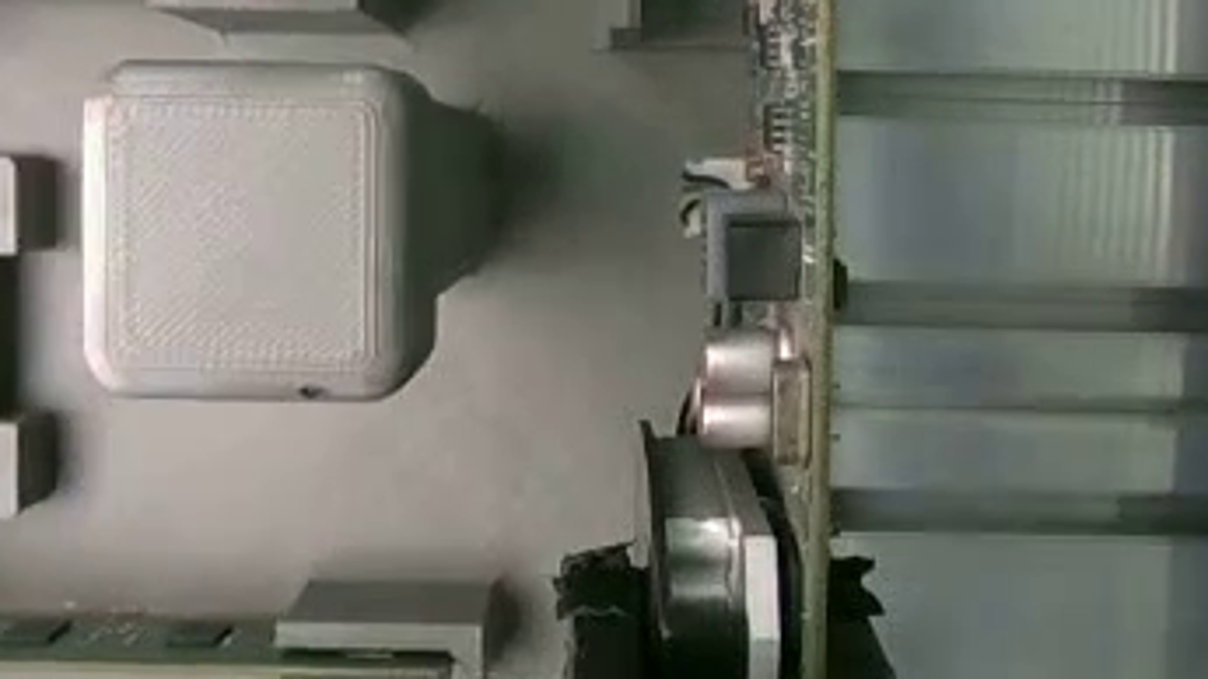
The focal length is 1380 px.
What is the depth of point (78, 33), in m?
0.255
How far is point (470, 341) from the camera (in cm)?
26.0
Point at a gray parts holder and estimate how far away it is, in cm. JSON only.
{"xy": [281, 215], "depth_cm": 11.6}
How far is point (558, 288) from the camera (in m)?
0.259
